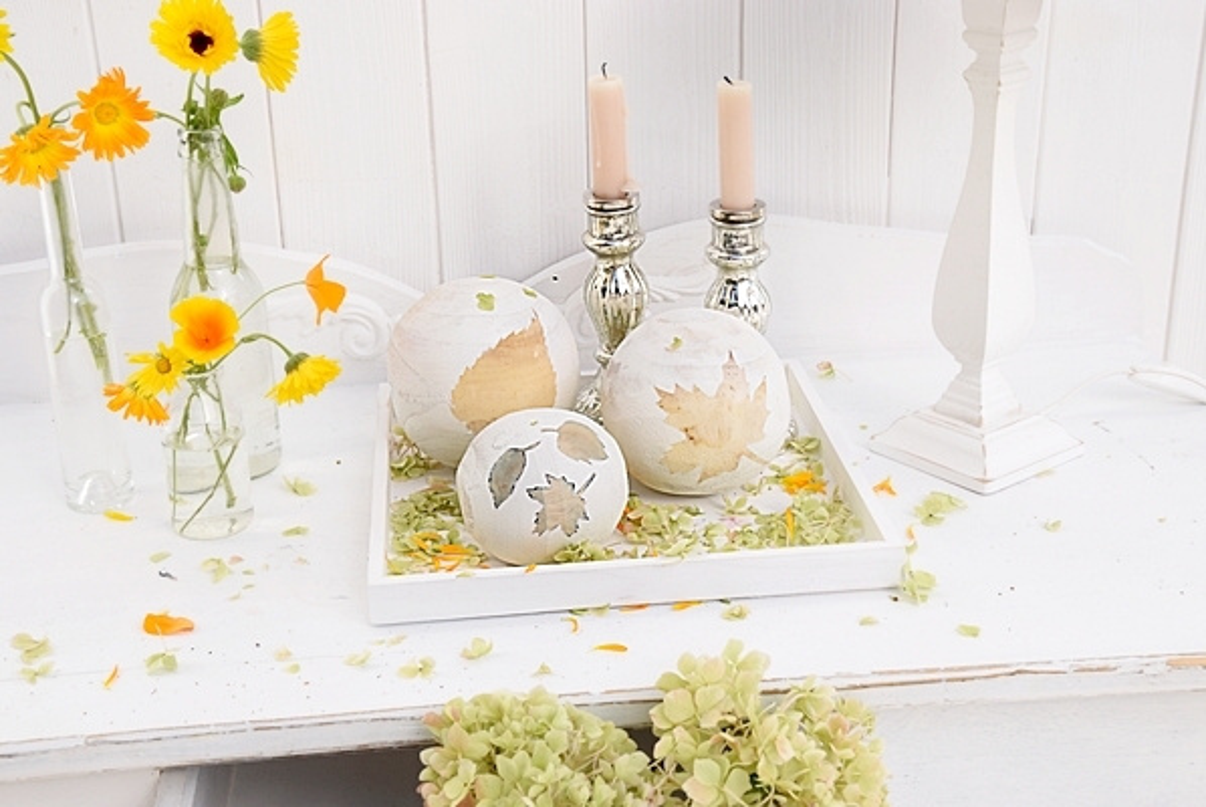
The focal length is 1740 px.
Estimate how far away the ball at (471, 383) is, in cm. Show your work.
Endpoints: (387, 372), (579, 372)
Actual span ≈ 12.3 cm
Span in the image = 579 - 387 = 192 px
Distance from the camera = focal length · actual span / span in the image = 1740 · 12.3 / 192 = 111.5 cm
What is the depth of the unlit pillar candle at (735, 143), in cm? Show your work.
Endpoints: (735, 80), (739, 210)
Actual span ≈ 8.3 cm
Span in the image = √((739 - 735)² + (210 - 80)²) = 130 px
Distance from the camera = focal length · actual span / span in the image = 1740 · 8.3 / 130 = 111.1 cm
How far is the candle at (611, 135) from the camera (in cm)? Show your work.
Endpoints: (604, 71), (611, 199)
Actual span ≈ 8.2 cm
Span in the image = √((611 - 604)² + (199 - 71)²) = 128 px
Distance from the camera = focal length · actual span / span in the image = 1740 · 8.2 / 128 = 111.5 cm
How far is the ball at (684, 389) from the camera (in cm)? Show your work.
Endpoints: (600, 401), (791, 401)
Actual span ≈ 12.0 cm
Span in the image = 791 - 600 = 191 px
Distance from the camera = focal length · actual span / span in the image = 1740 · 12.0 / 191 = 109.3 cm
